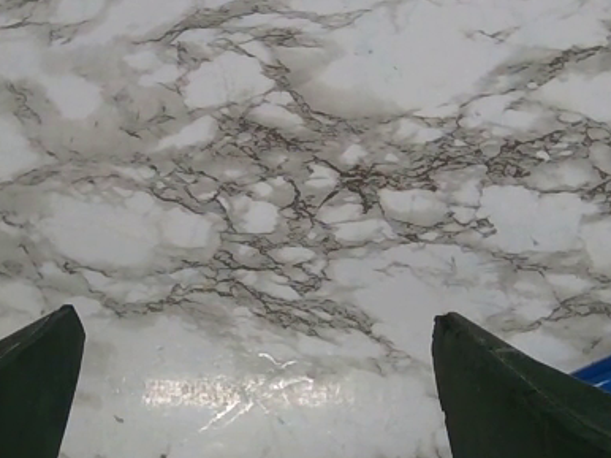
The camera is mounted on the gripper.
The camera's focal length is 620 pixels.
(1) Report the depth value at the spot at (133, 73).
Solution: I'd estimate 41.1 centimeters.
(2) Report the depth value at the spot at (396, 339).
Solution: I'd estimate 34.2 centimeters.
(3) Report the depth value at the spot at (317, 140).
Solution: I'd estimate 38.6 centimeters.
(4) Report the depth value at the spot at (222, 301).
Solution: I'd estimate 35.5 centimeters.
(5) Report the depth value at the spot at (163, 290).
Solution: I'd estimate 36.0 centimeters.
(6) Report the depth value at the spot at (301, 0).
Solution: I'd estimate 42.2 centimeters.
